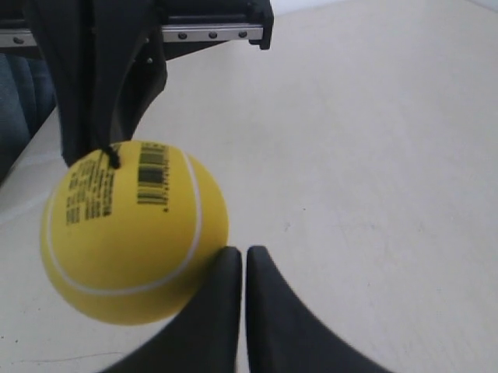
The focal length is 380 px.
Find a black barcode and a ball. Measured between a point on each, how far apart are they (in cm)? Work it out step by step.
Black barcode: pixel (151, 193), depth ≈ 10.0 cm
Ball: pixel (134, 233), depth ≈ 9.6 cm
Difference in the image plane ≈ 1.0 cm
Depth difference = 10.0 - 9.6 = 0.4 cm
Distance = √(difference in the image plane² + depth difference²) = √(1.0² + 0.4²) = 1.1 cm
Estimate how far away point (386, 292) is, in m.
0.245
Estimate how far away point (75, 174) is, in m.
0.105
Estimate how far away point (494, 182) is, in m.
0.307
